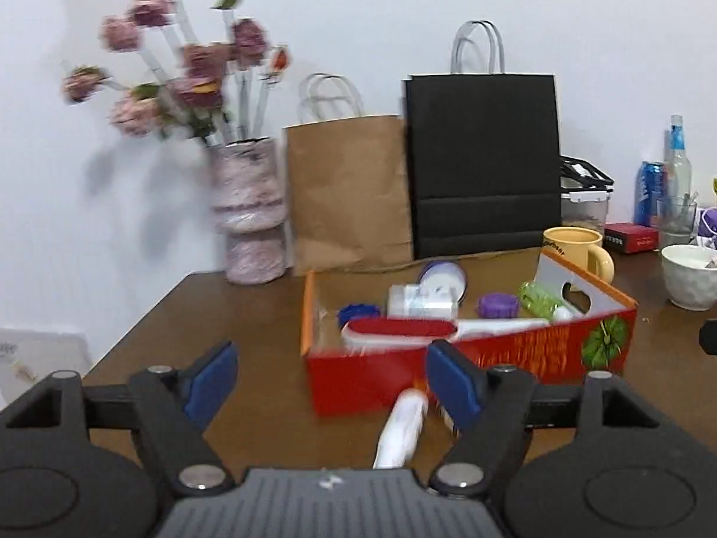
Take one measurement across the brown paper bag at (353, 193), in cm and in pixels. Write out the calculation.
True size ≈ 20.8 cm
Edge pixels: (289, 198), (408, 189)
Apparent size = √((408 - 289)² + (198 - 189)²) = 119 px
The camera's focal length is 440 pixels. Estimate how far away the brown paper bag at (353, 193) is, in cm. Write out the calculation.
Distance = focal length × true size / apparent size = 440 × 20.8 / 119 = 76.9 cm
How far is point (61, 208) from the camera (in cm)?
85.1
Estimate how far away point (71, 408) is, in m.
0.08
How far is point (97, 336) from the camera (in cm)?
93.0
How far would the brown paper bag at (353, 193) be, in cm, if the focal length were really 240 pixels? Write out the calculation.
Distance = focal length × true size / apparent size = 240 × 20.8 / 119 = 41.9 cm
